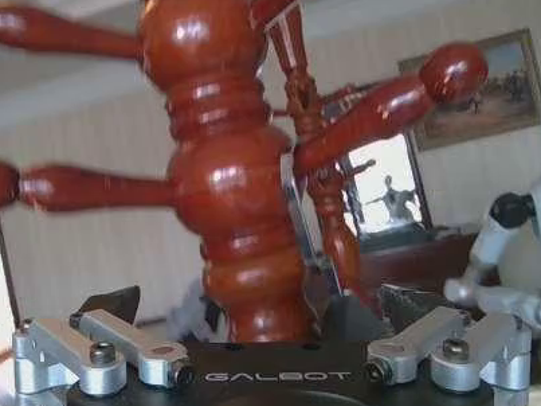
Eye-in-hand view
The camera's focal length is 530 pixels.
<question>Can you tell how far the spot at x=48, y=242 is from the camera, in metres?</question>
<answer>3.884</answer>
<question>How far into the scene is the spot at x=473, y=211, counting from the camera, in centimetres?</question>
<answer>345.5</answer>
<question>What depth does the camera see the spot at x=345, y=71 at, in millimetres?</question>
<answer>3529</answer>
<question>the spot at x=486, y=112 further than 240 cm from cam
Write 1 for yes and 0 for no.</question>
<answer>1</answer>
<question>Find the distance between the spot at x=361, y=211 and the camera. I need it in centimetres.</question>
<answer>352.2</answer>
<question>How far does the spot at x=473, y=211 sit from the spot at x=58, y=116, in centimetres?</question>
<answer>297.8</answer>
